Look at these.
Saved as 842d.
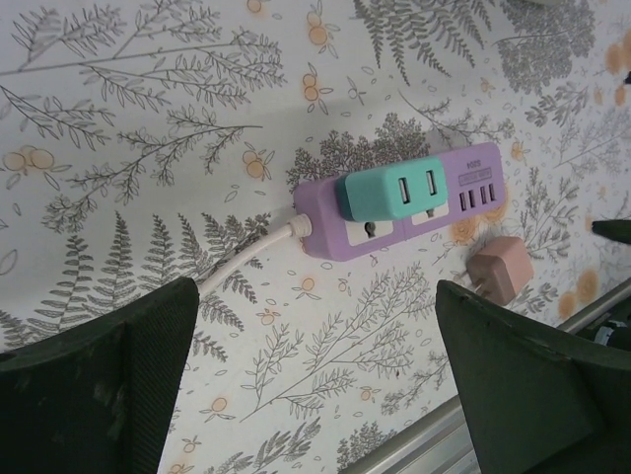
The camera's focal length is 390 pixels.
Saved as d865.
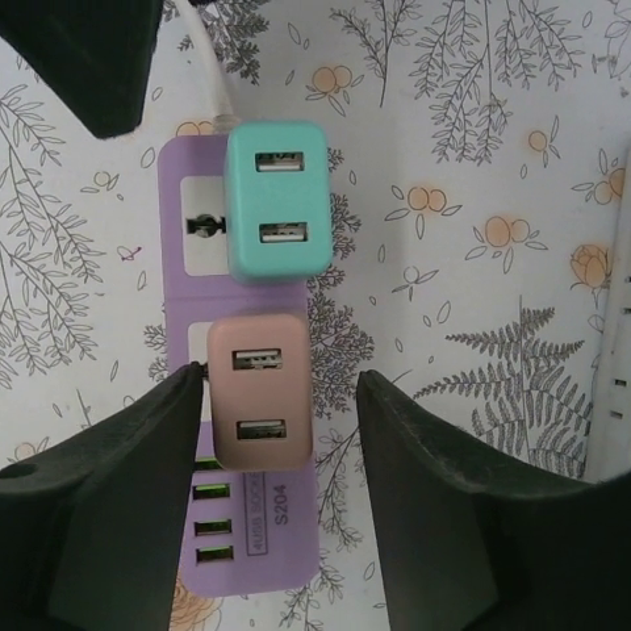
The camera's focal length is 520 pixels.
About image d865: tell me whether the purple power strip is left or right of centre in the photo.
left
